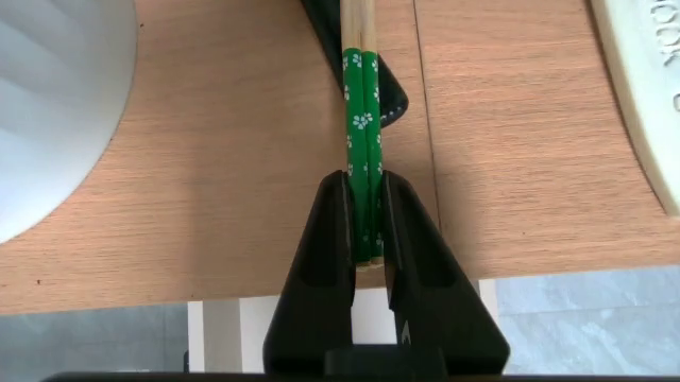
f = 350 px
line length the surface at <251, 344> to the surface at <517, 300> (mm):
659
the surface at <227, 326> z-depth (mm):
478
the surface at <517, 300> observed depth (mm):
843
